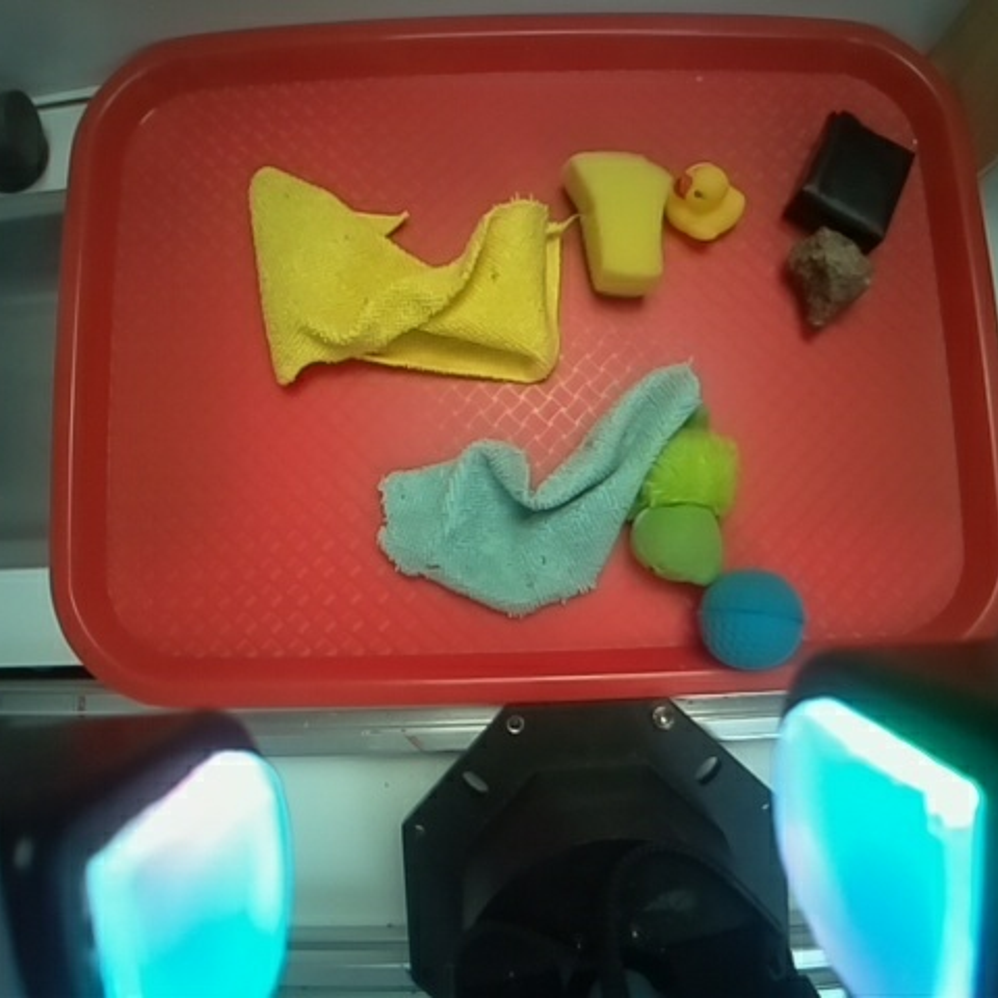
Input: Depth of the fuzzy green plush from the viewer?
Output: Approx. 262 mm.
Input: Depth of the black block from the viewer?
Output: Approx. 281 mm.
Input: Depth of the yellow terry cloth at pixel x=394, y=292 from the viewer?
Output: Approx. 267 mm.
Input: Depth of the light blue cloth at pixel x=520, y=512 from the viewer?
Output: Approx. 274 mm.
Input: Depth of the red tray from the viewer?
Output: Approx. 280 mm.
